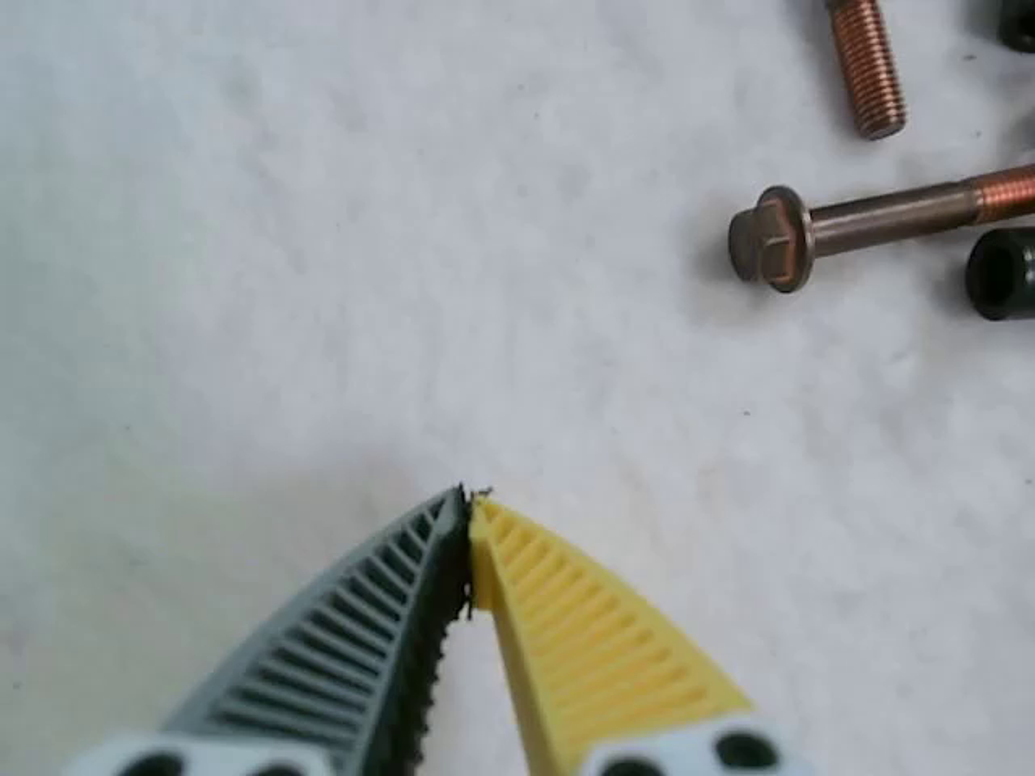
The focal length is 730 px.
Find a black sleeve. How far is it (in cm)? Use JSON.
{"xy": [1005, 272], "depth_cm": 14.1}
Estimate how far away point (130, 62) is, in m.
0.168
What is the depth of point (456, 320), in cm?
15.2
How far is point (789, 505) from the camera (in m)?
0.142
